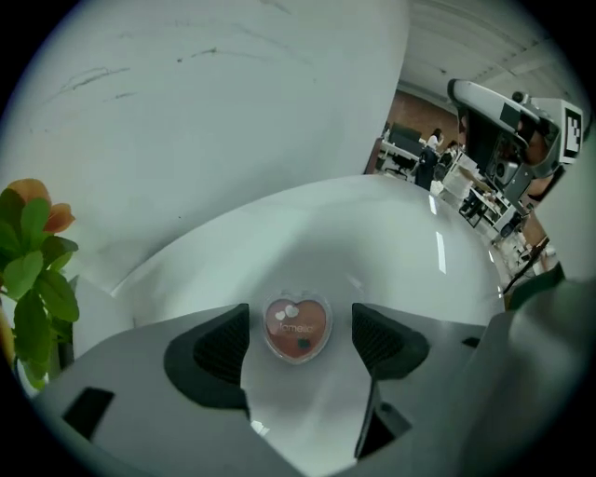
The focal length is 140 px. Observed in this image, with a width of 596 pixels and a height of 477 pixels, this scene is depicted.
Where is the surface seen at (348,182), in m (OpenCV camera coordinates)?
(0.093, -0.101, 0.245)

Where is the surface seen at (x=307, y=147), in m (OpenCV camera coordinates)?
(0.018, -0.191, 0.273)

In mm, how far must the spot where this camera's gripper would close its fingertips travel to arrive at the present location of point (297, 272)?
28

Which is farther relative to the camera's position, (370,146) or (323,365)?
(370,146)

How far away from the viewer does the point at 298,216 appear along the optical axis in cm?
17.7

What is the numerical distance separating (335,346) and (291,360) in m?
0.033

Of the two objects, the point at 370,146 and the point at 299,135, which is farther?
the point at 370,146

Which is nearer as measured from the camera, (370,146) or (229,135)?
(229,135)

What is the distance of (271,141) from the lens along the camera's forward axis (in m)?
0.190

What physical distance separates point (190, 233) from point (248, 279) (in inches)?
3.94

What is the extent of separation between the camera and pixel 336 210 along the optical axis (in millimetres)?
192

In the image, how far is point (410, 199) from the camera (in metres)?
0.234

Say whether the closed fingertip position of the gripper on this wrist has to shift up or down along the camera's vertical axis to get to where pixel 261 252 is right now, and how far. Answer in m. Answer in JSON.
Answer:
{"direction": "up", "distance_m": 0.037}

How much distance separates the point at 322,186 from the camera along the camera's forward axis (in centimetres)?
22.7

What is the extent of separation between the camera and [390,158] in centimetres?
234.9

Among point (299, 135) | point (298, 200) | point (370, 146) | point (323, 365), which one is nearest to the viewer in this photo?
point (323, 365)

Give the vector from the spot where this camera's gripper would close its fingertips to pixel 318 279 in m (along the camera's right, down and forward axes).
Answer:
(0.010, -0.013, 0.014)

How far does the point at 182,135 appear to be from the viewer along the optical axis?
0.308ft

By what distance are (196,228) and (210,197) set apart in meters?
0.043

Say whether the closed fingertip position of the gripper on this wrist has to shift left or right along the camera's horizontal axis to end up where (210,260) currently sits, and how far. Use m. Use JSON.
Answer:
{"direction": "left", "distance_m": 0.098}

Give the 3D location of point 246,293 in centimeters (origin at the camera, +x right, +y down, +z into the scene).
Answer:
(-4.6, 5.0, 11.3)

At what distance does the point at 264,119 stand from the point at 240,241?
0.553ft

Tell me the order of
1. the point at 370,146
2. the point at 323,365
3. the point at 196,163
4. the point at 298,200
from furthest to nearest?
1. the point at 370,146
2. the point at 298,200
3. the point at 196,163
4. the point at 323,365

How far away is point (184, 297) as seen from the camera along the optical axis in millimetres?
101

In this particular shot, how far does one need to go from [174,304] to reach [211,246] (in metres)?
0.069

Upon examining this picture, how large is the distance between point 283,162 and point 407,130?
10.933 feet

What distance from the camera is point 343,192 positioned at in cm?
22.1
